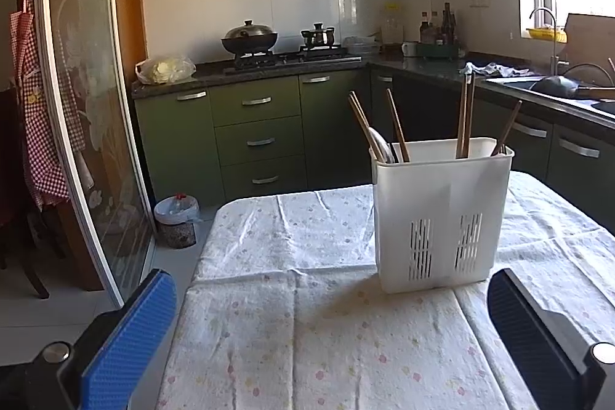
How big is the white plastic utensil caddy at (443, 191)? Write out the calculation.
Real span ≈ 16.4 cm
Endpoints: (442, 140), (447, 286)
Span in pixels = √((447 − 442)² + (286 − 140)²) = 146 px
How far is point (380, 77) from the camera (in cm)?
188.2
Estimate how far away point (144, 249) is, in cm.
163.9
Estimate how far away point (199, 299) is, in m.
0.409
